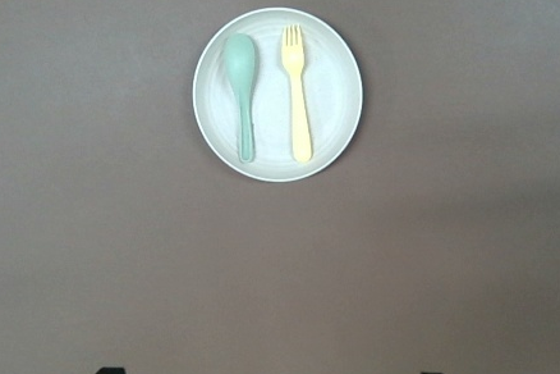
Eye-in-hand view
Imagine someone sliding the spoon at (239, 48) over to the plate at (333, 86). Right or left, in the image?
Answer:
right
if the fingers only open to 30 cm, is the plate at (333, 86) too wide for them? (yes/no)
Answer:
no
